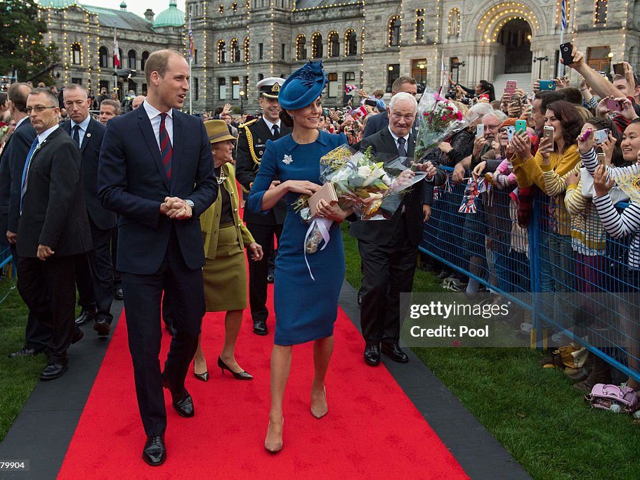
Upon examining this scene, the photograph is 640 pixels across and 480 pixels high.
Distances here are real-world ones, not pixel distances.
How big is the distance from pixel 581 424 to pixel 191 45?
50959 mm

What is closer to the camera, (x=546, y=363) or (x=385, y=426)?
(x=385, y=426)

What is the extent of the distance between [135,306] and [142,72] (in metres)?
76.6

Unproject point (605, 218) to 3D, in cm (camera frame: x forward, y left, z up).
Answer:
(409, -192, 14)

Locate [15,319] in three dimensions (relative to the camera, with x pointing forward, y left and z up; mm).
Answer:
(6602, 3258, -848)

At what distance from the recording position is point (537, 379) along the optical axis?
16.3ft

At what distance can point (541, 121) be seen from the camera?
592 cm

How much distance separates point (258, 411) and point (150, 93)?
231 centimetres

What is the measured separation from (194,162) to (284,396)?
1.96m

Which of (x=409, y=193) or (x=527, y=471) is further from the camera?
(x=409, y=193)

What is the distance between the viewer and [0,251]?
7243 mm

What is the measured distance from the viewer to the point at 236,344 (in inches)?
231

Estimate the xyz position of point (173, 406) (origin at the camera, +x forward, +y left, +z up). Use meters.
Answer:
(4.47, 1.06, -1.21)

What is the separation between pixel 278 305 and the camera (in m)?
4.04

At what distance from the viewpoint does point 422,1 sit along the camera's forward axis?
44.9 m

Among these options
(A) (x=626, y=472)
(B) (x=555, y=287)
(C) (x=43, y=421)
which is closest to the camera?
(A) (x=626, y=472)

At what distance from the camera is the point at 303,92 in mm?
3885

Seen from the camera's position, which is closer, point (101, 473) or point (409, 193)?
point (101, 473)

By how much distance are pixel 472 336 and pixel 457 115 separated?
2246 mm

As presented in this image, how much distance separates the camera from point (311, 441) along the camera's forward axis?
13.2 ft

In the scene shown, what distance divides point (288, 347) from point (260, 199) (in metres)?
0.98

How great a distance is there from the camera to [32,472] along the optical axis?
3.60 m

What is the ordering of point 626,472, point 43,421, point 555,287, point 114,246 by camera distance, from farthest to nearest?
point 114,246, point 555,287, point 43,421, point 626,472
